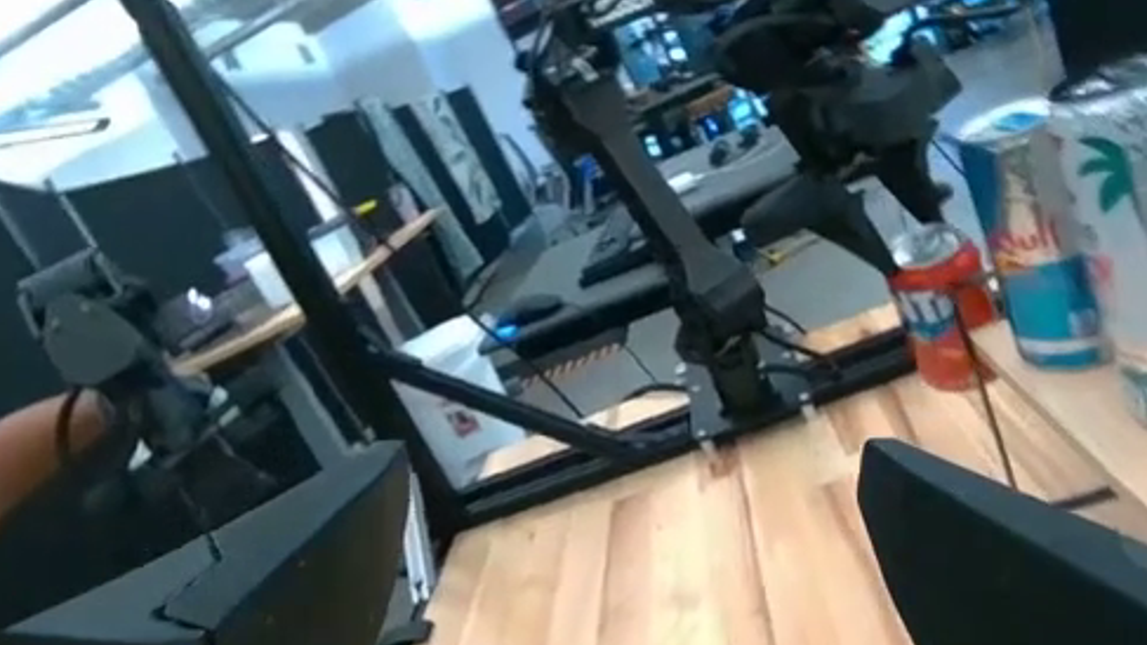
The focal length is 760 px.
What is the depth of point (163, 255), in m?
3.21
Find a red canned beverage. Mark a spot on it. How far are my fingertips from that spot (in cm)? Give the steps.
Where the fingertips would meet: at (643, 467), depth ≈ 10.9 cm
Red canned beverage: at (940, 276), depth ≈ 52.5 cm
Forward = object depth - fingertip depth = 52.5 - 10.9 = 41.6 cm
Right of the fingertips ≈ 24.7 cm
Down from the fingertips ≈ -6.1 cm
Distance = √(forward² + right² + down²) = √(41.6² + 24.7² + (-6.1)²) = 48.8 cm
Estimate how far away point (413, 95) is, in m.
5.21
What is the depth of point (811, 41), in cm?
48.1
